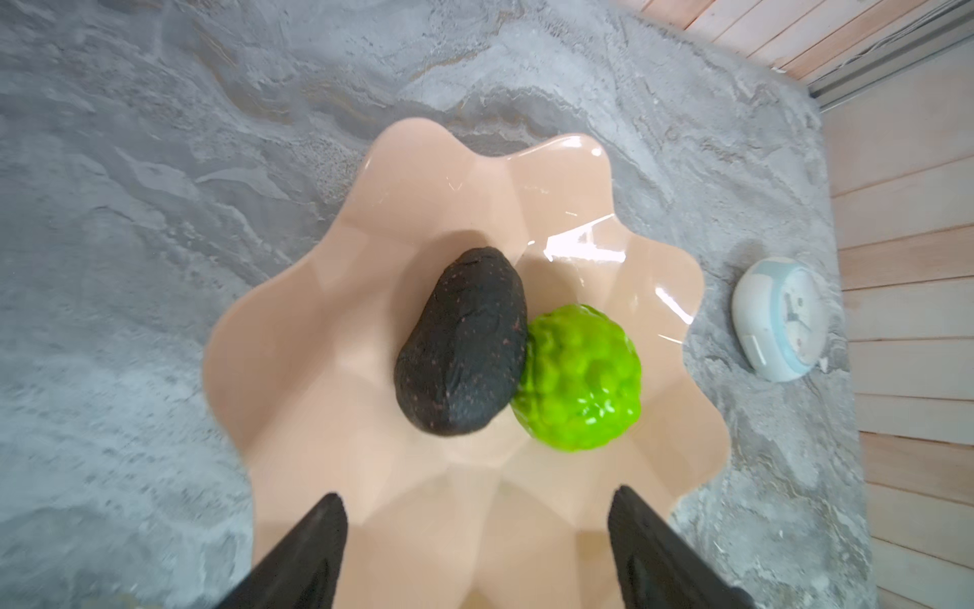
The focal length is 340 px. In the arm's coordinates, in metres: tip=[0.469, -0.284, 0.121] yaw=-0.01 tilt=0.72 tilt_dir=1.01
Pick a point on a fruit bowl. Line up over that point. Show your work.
Fruit bowl: at (478, 512)
Going straight down, the gripper lands at: (399, 443)
Gap right in the image: about 0.045 m
Gap up in the image: about -0.040 m
Image right, in the arm's axes = (cos(yaw), sin(yaw)) = (cos(-0.01), sin(-0.01)) = (1.000, -0.010)
Image up, in the arm's axes = (-sin(yaw), cos(yaw)) = (0.010, 1.000)
Move = gap right * image right + gap up * image up = 0.045 * (1.000, -0.010) + (-0.040) * (0.010, 1.000) = (0.045, -0.040) m
Goal = tip + move = (0.469, -0.284) + (0.045, -0.040) = (0.514, -0.324) m
Distance to move = sqrt(0.045^2 + (-0.040)^2) = 0.060 m
Lined up to begin with (within 0.02 m)? 0.060 >= 0.02, so no
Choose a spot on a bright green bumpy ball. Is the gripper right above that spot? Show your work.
Bright green bumpy ball: at (576, 400)
Going straight down, the gripper lands at: (399, 443)
Gap right in the image: about 0.067 m
Gap up in the image: about 0.022 m
Image right, in the arm's axes = (cos(yaw), sin(yaw)) = (cos(-0.01), sin(-0.01)) = (1.000, -0.010)
Image up, in the arm's axes = (-sin(yaw), cos(yaw)) = (0.010, 1.000)
Move = gap right * image right + gap up * image up = 0.067 * (1.000, -0.010) + 0.022 * (0.010, 1.000) = (0.067, 0.021) m
Goal = tip + move = (0.469, -0.284) + (0.067, 0.021) = (0.536, -0.263) m
Distance to move = sqrt(0.067^2 + 0.021^2) = 0.070 m
Lined up (within 0.02 m)? 0.070 >= 0.02, so no
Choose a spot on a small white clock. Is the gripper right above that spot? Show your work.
Small white clock: at (779, 315)
Going straight down, the gripper lands at: (399, 443)
Gap right in the image: about 0.323 m
Gap up in the image: about 0.075 m
Image right, in the arm's axes = (cos(yaw), sin(yaw)) = (cos(-0.01), sin(-0.01)) = (1.000, -0.010)
Image up, in the arm's axes = (-sin(yaw), cos(yaw)) = (0.010, 1.000)
Move = gap right * image right + gap up * image up = 0.323 * (1.000, -0.010) + 0.075 * (0.010, 1.000) = (0.324, 0.072) m
Goal = tip + move = (0.469, -0.284) + (0.324, 0.072) = (0.793, -0.212) m
Distance to move = sqrt(0.324^2 + 0.072^2) = 0.332 m
Lined up (within 0.02 m)? 0.332 >= 0.02, so no
